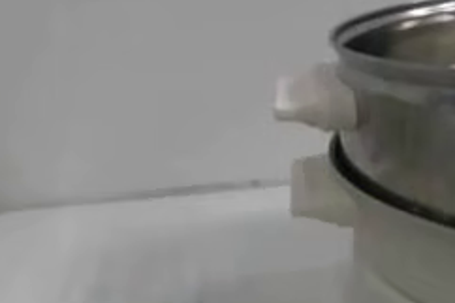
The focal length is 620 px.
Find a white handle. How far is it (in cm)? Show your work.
Position in the image: (313, 98)
Endpoints: (275, 97), (354, 97)
Span in the image = 354 - 275 = 79 px
Physical span ≈ 4.6 cm
Distance from the camera = focal length * physical span / span in the image = 620 * 4.6 / 79 = 36.1 cm
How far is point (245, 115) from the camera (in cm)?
70.8
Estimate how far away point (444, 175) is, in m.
0.280
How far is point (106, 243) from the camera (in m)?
0.642
